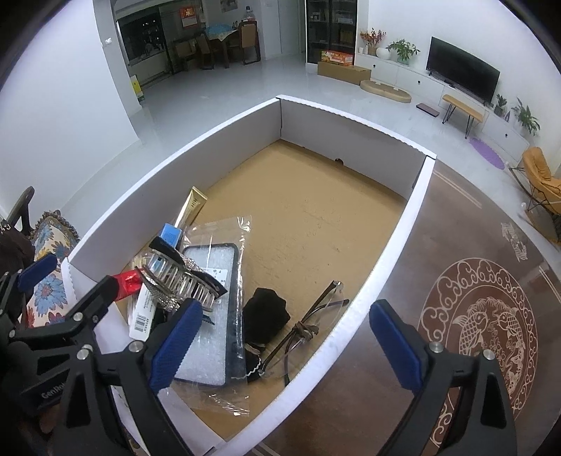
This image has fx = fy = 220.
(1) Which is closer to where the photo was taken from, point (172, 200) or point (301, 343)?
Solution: point (301, 343)
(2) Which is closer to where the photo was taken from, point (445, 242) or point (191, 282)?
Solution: point (191, 282)
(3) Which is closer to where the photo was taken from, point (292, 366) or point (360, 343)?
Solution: point (292, 366)
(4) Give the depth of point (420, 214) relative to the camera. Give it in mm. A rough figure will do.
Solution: 349
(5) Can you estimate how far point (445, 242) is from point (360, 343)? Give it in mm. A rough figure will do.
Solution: 245
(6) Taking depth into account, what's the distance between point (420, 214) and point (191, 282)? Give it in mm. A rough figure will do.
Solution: 392
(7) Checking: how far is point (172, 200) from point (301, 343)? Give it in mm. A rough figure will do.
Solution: 287
